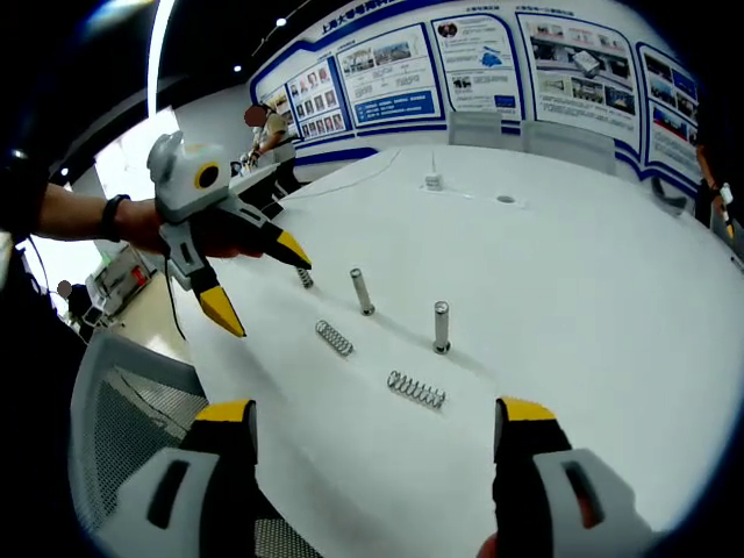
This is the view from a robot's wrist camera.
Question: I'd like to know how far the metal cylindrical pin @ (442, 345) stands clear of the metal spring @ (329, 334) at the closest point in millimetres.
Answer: about 82 millimetres

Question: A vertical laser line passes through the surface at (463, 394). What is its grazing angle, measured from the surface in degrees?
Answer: about 90°

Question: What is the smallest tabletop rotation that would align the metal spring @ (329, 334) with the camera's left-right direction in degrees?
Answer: about 48°

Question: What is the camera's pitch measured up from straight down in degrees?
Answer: about 52°

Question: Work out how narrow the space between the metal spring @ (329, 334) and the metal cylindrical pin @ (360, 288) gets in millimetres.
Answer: about 36 millimetres

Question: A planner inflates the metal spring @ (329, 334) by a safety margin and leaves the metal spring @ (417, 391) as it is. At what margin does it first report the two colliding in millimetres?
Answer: about 53 millimetres

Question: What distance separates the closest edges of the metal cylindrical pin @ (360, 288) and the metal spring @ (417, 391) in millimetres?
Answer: about 85 millimetres

